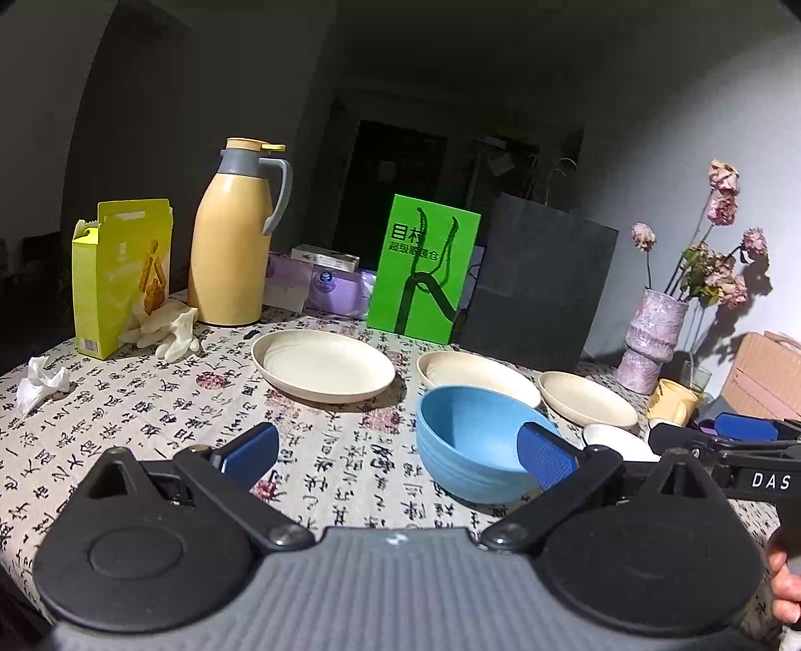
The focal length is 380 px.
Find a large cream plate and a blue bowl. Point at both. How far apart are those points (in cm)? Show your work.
Large cream plate: pixel (313, 364), depth ≈ 53.8 cm
Blue bowl: pixel (468, 428), depth ≈ 41.5 cm
Difference in the image plane ≈ 21.5 cm
Depth difference = 53.8 - 41.5 = 12.3 cm
Total distance = sqrt(difference in the image plane^2 + depth difference^2) = sqrt(21.5^2 + 12.3^2) = 24.8 cm
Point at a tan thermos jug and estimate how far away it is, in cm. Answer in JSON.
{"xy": [238, 220], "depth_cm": 53.9}
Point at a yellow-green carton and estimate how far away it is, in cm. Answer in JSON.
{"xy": [120, 254], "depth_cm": 38.7}
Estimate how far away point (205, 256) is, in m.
0.548
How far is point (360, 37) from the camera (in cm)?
304.8
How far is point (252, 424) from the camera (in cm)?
36.9
